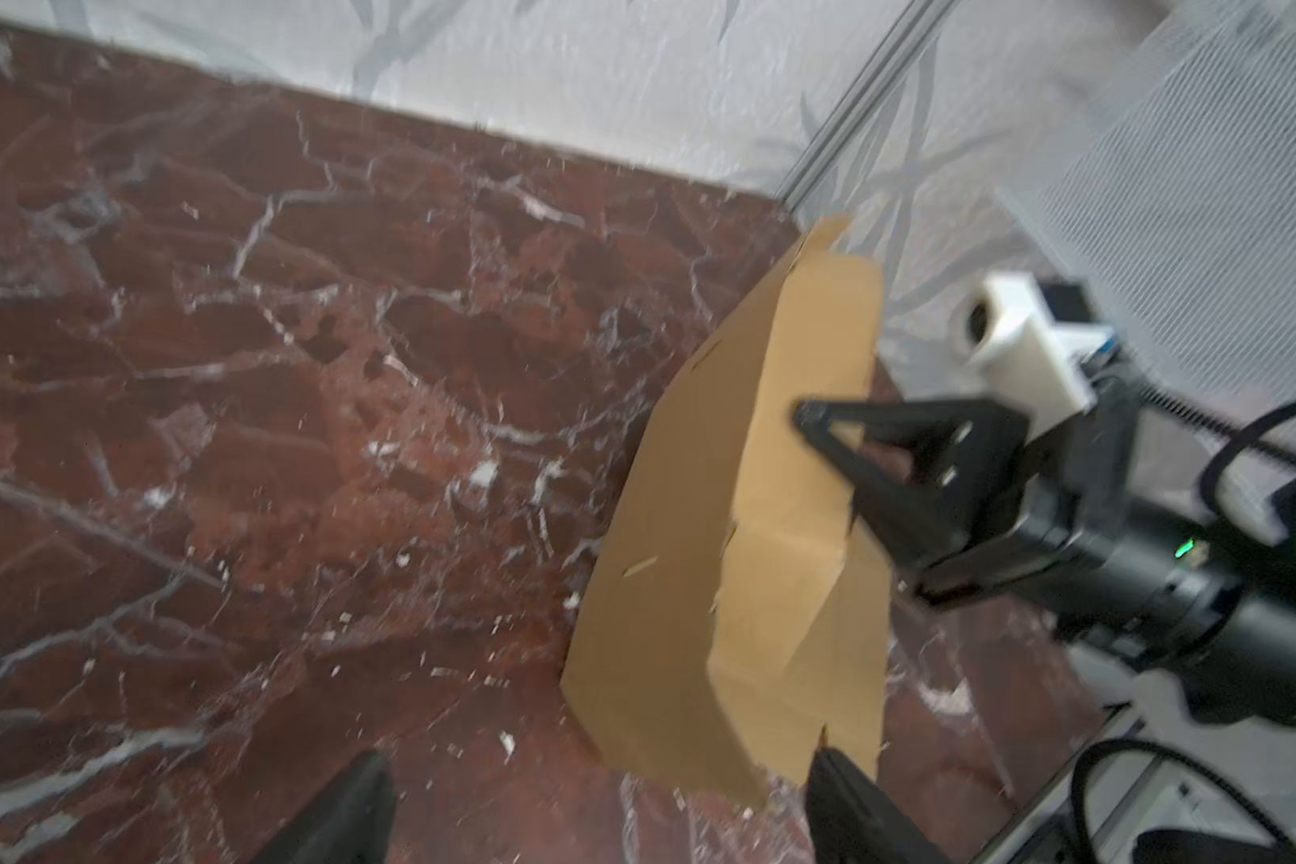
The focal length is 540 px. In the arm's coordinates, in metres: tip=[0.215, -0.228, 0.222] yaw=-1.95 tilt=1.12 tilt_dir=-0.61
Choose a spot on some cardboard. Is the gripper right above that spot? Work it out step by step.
Cardboard: at (733, 619)
Spot straight below the gripper: (406, 832)
Error right in the picture ~ 0.099 m
Error up in the picture ~ 0.068 m
Picture right, in the arm's axes = (cos(yaw), sin(yaw)) = (cos(-1.95), sin(-1.95)) = (-0.370, -0.929)
Picture up, in the arm's axes = (-sin(yaw), cos(yaw)) = (0.929, -0.370)
Move = error right * picture right + error up * picture up = 0.099 * (-0.370, -0.929) + 0.068 * (0.929, -0.370) = (0.027, -0.117) m
Target = tip + move = (0.215, -0.228) + (0.027, -0.117) = (0.242, -0.345) m
Length of the move = sqrt(0.027**2 + (-0.117)**2) = 0.120 m
Lined up (within 0.02 m)? 0.120 >= 0.02, so no
